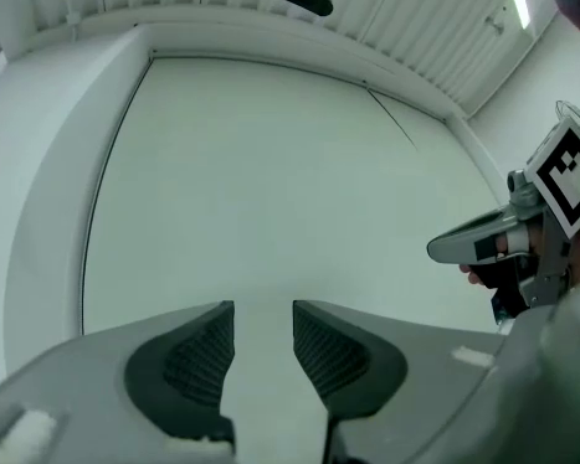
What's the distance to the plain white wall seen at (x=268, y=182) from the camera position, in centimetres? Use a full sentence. From the lens, the plain white wall seen at (x=268, y=182) is about 58.1 cm away.
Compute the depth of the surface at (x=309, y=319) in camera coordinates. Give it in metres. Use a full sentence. From the viewpoint of this photo, the surface at (x=309, y=319) is 0.086 m away.
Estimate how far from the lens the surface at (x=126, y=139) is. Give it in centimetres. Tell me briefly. The surface at (x=126, y=139) is at a depth of 44.9 cm.
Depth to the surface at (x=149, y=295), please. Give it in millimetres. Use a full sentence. From the lens, the surface at (x=149, y=295) is about 353 mm away.
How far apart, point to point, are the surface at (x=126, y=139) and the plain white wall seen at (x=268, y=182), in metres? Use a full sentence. A string stretched from the surface at (x=126, y=139) to the plain white wall seen at (x=268, y=182) would measure 0.536 m.
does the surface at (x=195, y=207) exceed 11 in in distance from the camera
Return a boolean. true
